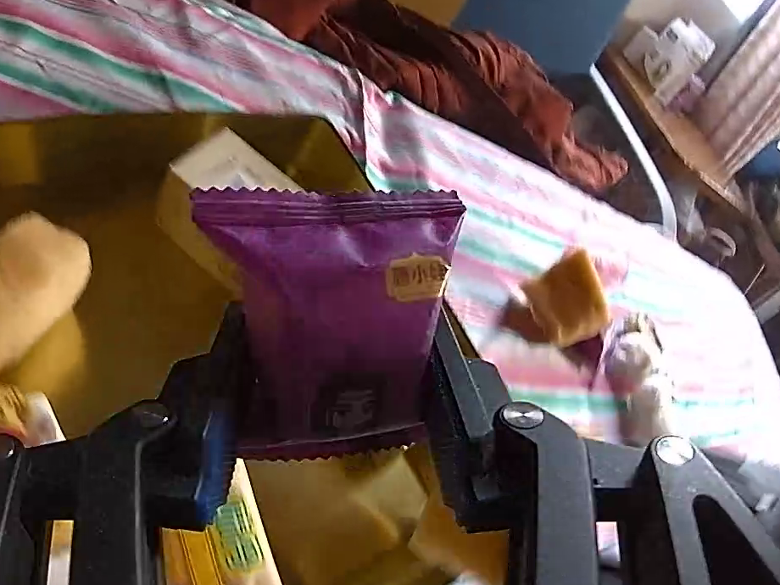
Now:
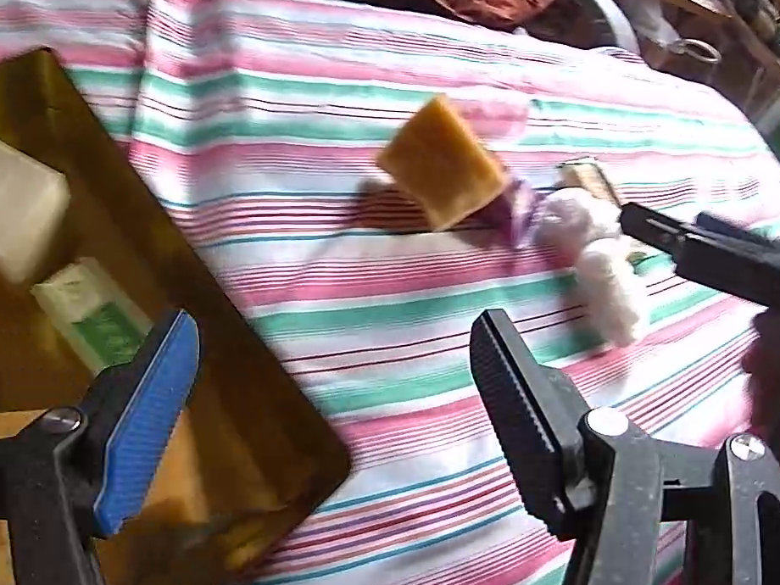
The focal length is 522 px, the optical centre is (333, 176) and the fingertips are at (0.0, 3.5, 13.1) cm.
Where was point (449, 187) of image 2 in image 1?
[576, 316]
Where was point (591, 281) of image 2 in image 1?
[642, 406]
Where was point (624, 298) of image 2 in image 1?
[664, 422]
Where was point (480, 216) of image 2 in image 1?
[584, 342]
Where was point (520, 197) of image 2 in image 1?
[608, 334]
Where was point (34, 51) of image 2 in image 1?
[299, 113]
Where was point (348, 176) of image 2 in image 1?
[500, 290]
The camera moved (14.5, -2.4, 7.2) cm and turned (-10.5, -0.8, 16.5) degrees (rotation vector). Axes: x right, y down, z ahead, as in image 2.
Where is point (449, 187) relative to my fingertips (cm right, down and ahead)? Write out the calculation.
In image 1: (576, 316)
Lens distortion: too large to triangulate
Estimated depth ≈ 31.1 cm
Right of the camera = (x - centre x) · depth / focal length = (449 - 333) · 31.1 / 522 = 6.9 cm
Down from the camera = (y - centre y) · depth / focal length = (187 - 176) · 31.1 / 522 = 0.7 cm
Offset = (right, down, depth) - fingertips = (6.9, 0.7, 31.1) - (0.0, 3.5, 13.1) = (6.9, -2.8, 18.0) cm
If I closed now, would that point be between the fingertips? no
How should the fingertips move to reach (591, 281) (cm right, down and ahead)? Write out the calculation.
In image 1: (642, 406)
Lens distortion: too large to triangulate
Estimated depth ≈ 31.9 cm
Right of the camera ≈ 17.5 cm
Down from the camera ≈ 7.1 cm
Offset = (right, down, depth) - fingertips = (17.5, 7.1, 31.9) - (0.0, 3.5, 13.1) = (17.5, 3.6, 18.8) cm
If I closed now, would that point be between the fingertips? no
